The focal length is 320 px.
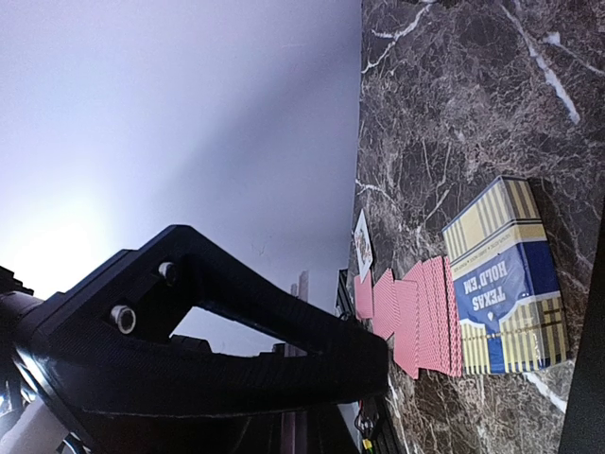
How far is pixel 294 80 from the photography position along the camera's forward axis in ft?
1.49

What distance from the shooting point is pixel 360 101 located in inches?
16.95

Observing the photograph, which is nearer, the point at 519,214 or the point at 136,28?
the point at 519,214

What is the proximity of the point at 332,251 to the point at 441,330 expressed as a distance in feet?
1.27

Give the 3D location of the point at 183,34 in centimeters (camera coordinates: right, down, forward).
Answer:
(-16.9, -29.5, 41.6)

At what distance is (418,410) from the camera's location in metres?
0.07

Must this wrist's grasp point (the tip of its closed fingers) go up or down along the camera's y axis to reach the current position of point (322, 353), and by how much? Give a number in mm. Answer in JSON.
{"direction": "up", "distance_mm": 22}

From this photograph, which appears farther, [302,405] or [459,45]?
[459,45]

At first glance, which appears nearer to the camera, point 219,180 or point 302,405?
point 302,405

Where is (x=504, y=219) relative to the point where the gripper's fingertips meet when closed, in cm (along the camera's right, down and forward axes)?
(9.7, -5.6, 3.5)

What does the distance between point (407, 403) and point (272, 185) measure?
1.571ft

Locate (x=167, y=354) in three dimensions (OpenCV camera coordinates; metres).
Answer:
(-0.027, 0.027, 0.063)

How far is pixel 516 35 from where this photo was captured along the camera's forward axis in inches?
4.76

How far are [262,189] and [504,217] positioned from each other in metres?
0.44

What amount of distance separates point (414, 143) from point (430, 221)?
0.244 ft

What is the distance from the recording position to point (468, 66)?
172 millimetres

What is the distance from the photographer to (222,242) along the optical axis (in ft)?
1.92

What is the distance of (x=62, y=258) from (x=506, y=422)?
0.79m

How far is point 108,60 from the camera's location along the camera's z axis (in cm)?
42.1

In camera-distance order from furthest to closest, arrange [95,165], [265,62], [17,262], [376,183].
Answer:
[17,262] → [95,165] → [265,62] → [376,183]

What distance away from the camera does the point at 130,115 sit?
1.533 feet

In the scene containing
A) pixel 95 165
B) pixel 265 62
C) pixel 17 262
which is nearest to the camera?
pixel 265 62

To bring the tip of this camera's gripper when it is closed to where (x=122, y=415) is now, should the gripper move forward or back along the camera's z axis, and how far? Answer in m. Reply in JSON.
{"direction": "back", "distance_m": 0.041}

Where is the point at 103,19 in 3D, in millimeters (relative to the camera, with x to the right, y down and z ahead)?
(-313, -341, 391)

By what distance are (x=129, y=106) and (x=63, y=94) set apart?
5.53 inches

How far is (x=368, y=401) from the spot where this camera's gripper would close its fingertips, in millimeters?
333

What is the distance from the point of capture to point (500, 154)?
152 mm
